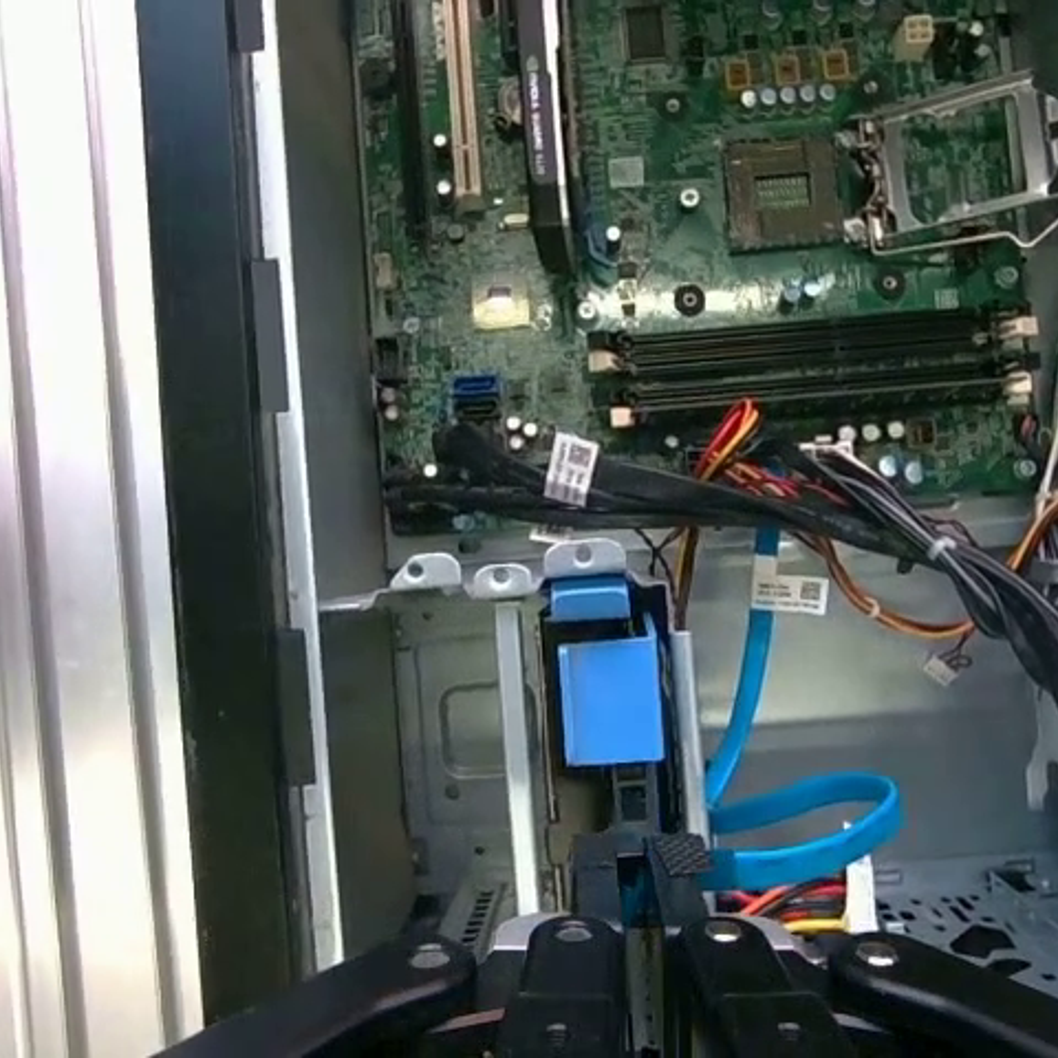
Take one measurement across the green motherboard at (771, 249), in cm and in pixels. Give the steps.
Physical span ≈ 24.1 cm
Edges: (371, 249), (1017, 249)
Span in pixels = 1017 - 371 = 646 px
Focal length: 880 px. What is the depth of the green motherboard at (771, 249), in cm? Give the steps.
Depth = focal length × physical span / span in pixels = 880 × 24.1 / 646 = 32.8 cm
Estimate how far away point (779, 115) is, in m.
0.328
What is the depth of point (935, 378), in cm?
31.1
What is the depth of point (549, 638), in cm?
19.1
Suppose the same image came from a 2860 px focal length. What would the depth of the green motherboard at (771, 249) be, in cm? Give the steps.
Depth = focal length × physical span / span in pixels = 2860 × 24.1 / 646 = 106.7 cm
